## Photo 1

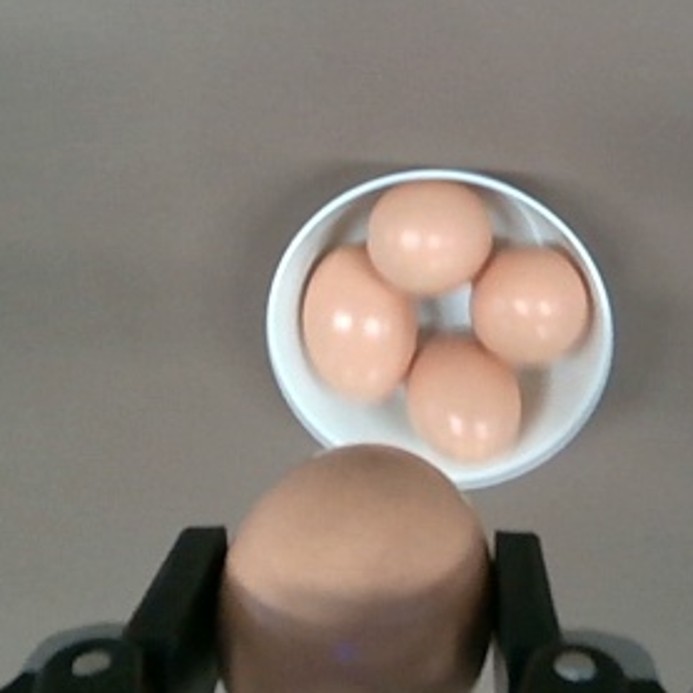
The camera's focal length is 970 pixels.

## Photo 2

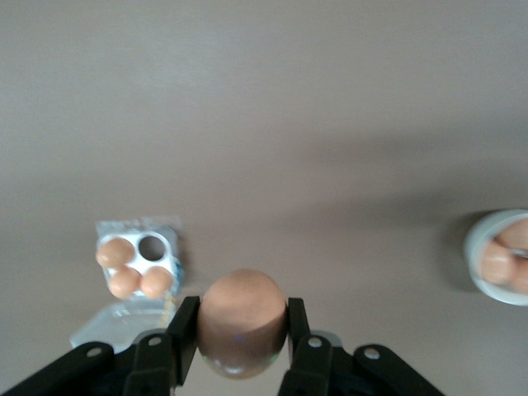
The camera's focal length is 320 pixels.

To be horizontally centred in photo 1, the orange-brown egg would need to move left.
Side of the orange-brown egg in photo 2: left.
